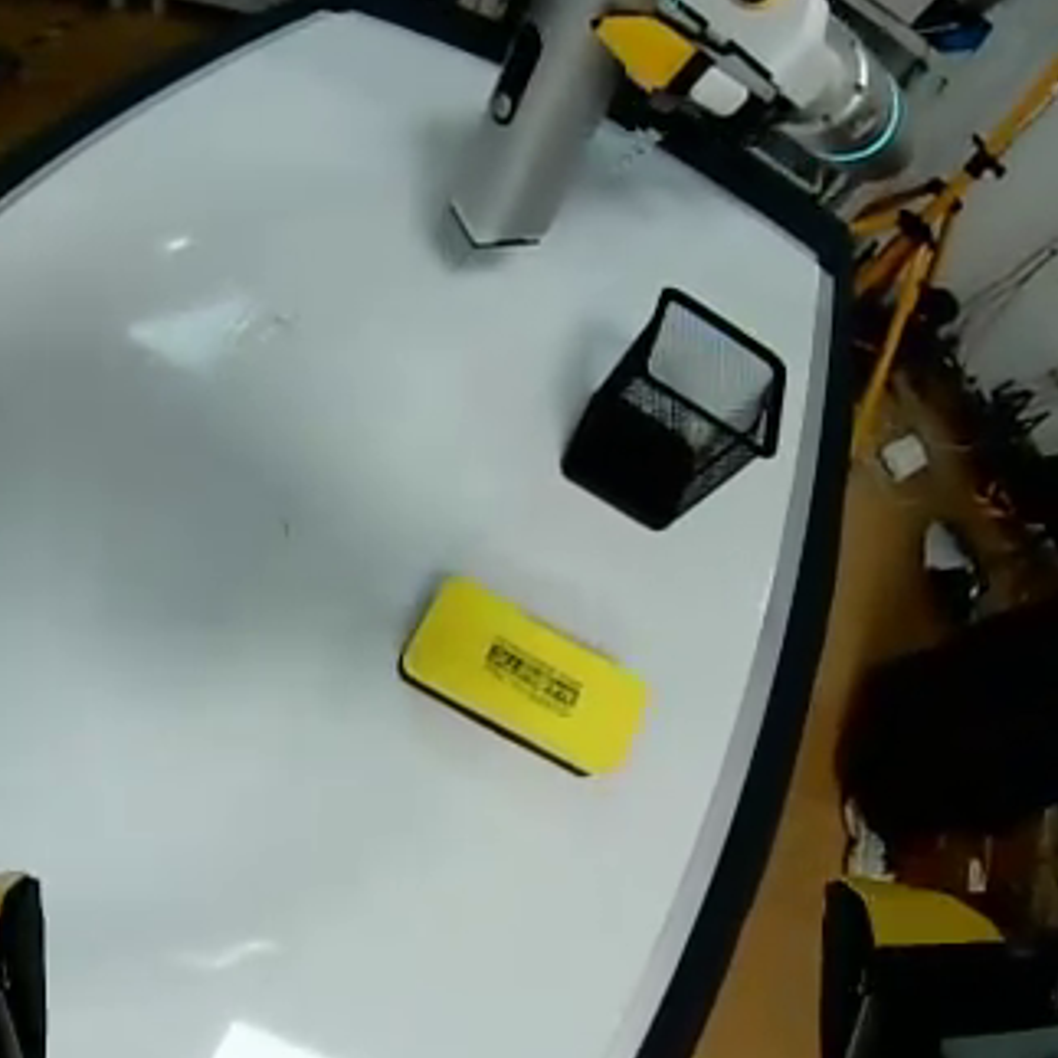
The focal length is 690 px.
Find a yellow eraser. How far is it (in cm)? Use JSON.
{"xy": [551, 692], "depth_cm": 30.2}
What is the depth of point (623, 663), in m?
0.344
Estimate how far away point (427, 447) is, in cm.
35.9
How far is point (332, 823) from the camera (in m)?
0.283
